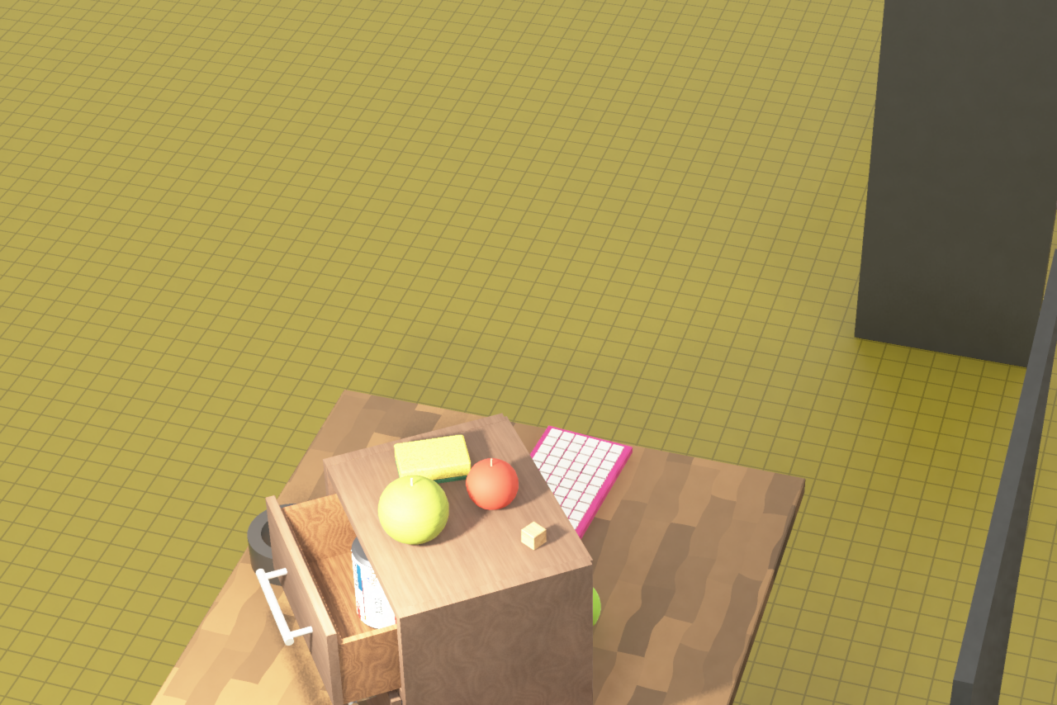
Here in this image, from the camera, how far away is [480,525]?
2652 mm

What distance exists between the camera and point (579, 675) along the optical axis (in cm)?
269.9

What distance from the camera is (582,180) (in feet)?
16.085

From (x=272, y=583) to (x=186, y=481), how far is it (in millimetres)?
1176

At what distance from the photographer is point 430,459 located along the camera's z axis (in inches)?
106.58

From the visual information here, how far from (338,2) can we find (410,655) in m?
3.240

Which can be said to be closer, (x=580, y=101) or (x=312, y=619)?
(x=312, y=619)

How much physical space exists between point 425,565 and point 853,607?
1426mm

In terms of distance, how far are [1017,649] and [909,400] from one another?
26.44 inches

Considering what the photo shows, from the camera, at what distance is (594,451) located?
3173mm

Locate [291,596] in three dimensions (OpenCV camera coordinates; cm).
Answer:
(-28.9, 29.7, 271.6)

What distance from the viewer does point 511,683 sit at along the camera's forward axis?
2.663 meters

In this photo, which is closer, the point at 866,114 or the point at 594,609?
the point at 594,609

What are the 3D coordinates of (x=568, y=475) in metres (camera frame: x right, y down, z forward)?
(0.056, 0.172, 3.133)

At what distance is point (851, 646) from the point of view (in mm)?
3763

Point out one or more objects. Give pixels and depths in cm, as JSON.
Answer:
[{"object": "cube", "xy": [533, 536], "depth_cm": 260.5}]

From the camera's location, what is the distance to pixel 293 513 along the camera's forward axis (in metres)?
2.742

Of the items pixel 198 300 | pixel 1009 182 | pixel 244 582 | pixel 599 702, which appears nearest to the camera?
pixel 599 702
